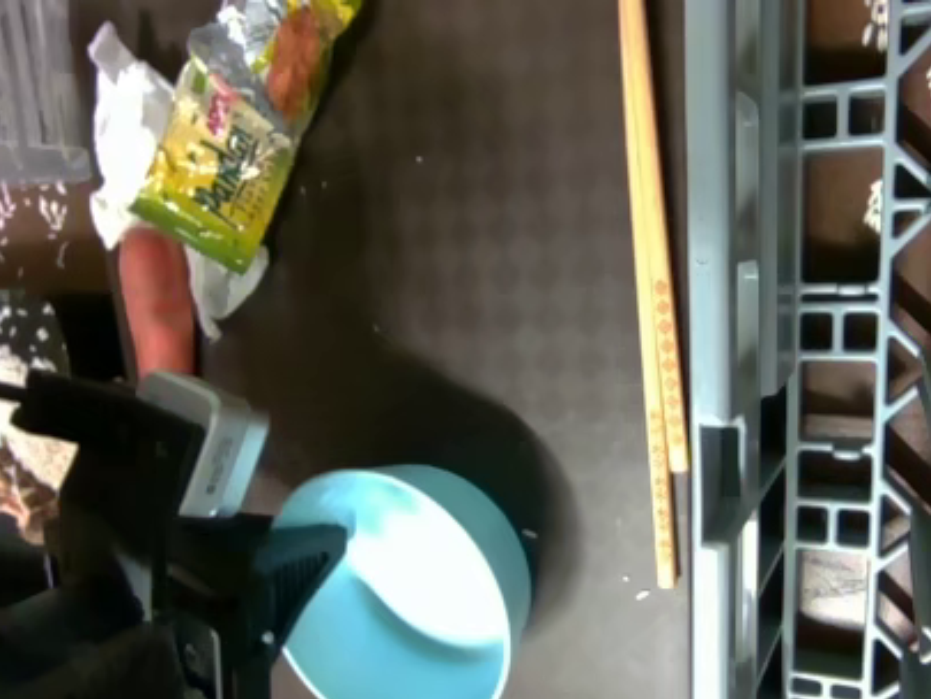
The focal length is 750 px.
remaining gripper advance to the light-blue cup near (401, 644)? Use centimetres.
20.0 centimetres
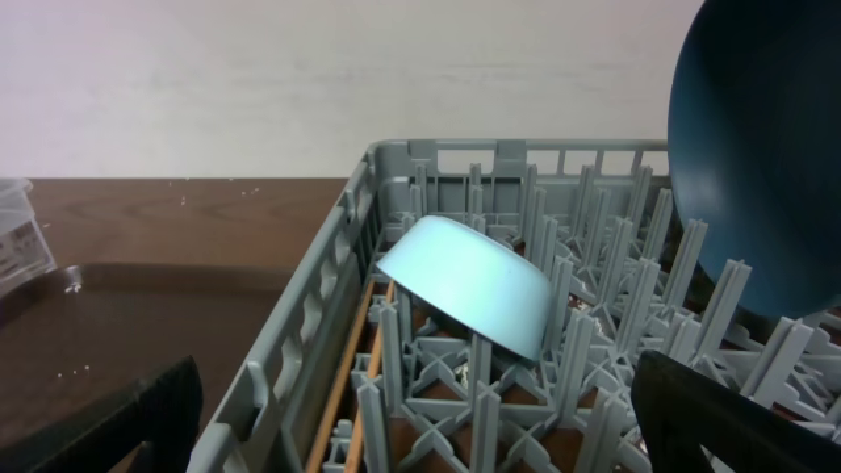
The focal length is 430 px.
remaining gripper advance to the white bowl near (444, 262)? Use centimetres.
13.6 centimetres
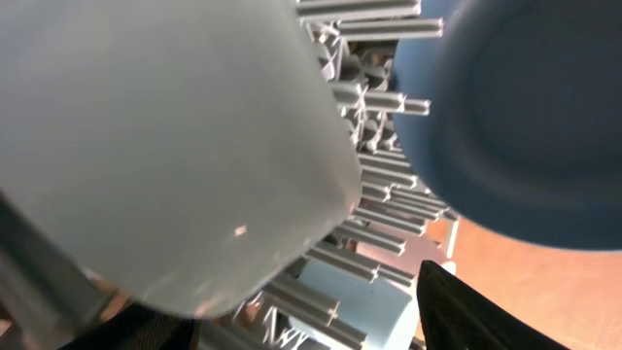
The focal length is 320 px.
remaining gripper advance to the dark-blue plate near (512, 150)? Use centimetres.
14.8 centimetres
